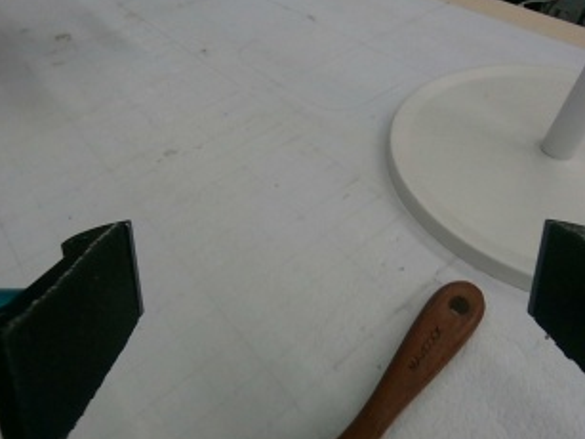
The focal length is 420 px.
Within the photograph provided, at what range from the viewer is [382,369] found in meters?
0.185

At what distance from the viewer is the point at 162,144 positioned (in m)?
0.295

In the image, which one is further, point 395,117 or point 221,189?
point 395,117

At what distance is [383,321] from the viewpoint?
0.200m

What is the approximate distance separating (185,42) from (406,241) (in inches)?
11.70

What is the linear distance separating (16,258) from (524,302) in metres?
0.273

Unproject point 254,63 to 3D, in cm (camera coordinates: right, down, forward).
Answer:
(-3.4, -13.7, 36.4)

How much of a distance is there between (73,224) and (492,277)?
23.9 centimetres

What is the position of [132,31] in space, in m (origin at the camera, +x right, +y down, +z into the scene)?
(-0.163, -0.191, 0.418)

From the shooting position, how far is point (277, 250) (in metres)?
0.228

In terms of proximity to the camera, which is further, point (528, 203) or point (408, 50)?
point (408, 50)

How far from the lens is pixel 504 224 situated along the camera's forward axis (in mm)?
219

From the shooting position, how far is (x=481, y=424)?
16.7 centimetres

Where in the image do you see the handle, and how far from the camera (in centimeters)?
(420,359), 17.5 centimeters

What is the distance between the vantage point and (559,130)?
24.3 centimetres

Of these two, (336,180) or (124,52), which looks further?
(124,52)

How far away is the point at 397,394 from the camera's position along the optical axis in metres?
0.167

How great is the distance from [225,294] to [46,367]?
152 millimetres
